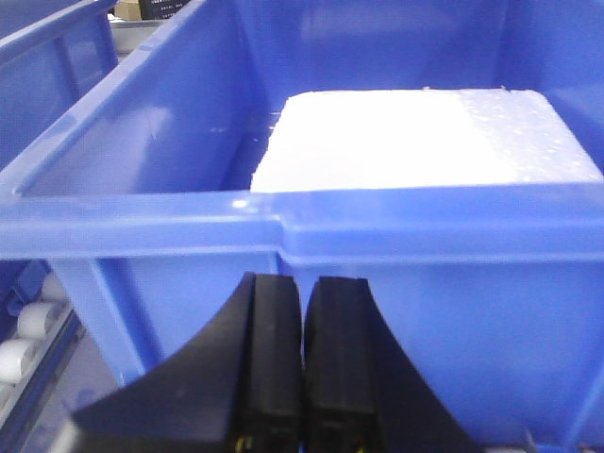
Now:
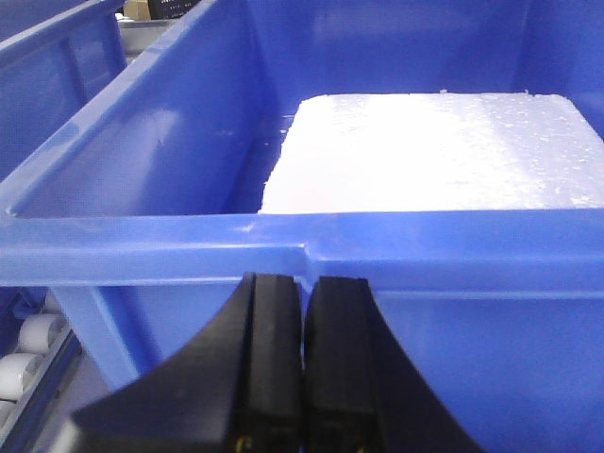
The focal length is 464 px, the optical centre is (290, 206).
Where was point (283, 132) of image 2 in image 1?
[271, 128]
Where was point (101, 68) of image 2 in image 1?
[94, 67]
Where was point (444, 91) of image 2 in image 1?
[426, 87]
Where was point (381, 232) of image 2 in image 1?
[352, 205]
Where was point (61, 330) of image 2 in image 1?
[58, 317]
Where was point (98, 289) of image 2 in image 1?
[97, 261]
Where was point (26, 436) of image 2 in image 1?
[26, 416]
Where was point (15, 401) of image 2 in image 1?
[14, 384]
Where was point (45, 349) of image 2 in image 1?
[43, 336]
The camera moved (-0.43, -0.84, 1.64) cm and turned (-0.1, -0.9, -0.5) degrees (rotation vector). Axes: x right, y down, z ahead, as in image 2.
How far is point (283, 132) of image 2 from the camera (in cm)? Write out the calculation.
Same point in image 1: (271, 128)
Lens distortion: small
Without the rotation = (271, 128) rotated by (0.1, 0.9, 0.5) degrees = (279, 127)
Parallax in y = 127 − 132 = -5 px, too small to triangulate
Depth by eye ≈ 56.5 cm
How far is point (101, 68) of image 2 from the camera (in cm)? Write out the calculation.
Same point in image 1: (94, 67)
Lens distortion: small
Without the rotation = (94, 67) rotated by (0.1, 0.9, 0.5) degrees = (104, 65)
Parallax in x = 104 − 101 = 3 px, too small to triangulate
Depth by eye ≈ 53.3 cm
